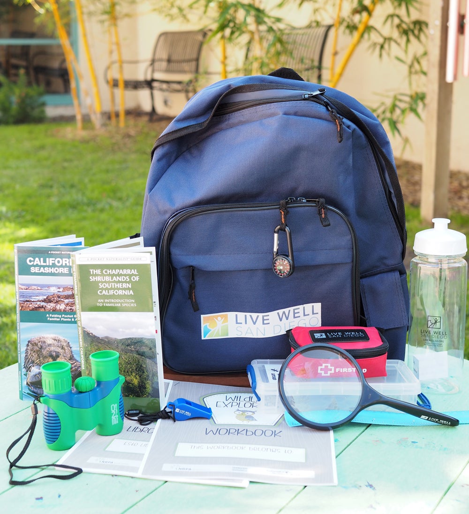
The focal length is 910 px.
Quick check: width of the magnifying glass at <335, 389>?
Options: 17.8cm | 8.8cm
8.8cm
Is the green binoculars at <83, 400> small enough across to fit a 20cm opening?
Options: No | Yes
Yes
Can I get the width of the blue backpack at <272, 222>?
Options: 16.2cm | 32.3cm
32.3cm
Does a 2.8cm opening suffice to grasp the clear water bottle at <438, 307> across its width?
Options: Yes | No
No
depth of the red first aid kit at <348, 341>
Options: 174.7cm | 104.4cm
104.4cm
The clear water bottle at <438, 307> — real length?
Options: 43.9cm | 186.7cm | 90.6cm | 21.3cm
21.3cm
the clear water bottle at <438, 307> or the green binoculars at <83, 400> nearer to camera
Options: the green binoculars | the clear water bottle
the green binoculars
